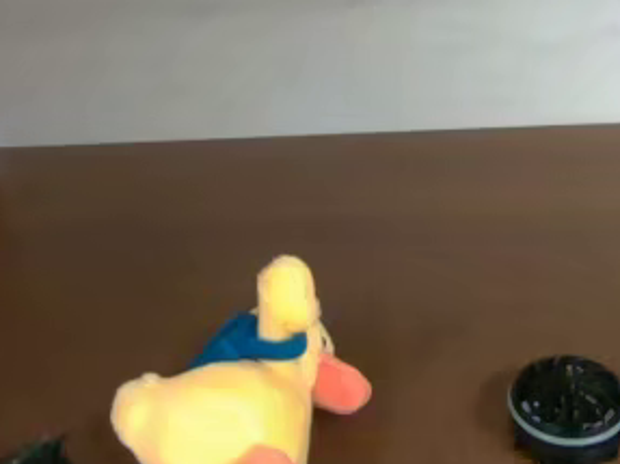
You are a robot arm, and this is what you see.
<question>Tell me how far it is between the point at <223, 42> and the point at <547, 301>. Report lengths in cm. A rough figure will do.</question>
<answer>39 centimeters</answer>
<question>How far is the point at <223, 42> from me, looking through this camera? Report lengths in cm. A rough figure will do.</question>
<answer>64 centimeters</answer>
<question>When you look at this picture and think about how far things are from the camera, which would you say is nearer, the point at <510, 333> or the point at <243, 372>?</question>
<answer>the point at <243, 372></answer>
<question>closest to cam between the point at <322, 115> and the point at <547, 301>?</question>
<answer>the point at <547, 301></answer>
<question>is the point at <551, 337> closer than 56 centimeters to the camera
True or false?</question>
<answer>true</answer>
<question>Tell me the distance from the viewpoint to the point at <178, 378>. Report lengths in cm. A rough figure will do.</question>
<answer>30 centimeters</answer>
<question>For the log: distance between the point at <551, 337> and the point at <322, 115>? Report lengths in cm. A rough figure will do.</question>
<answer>35 centimeters</answer>
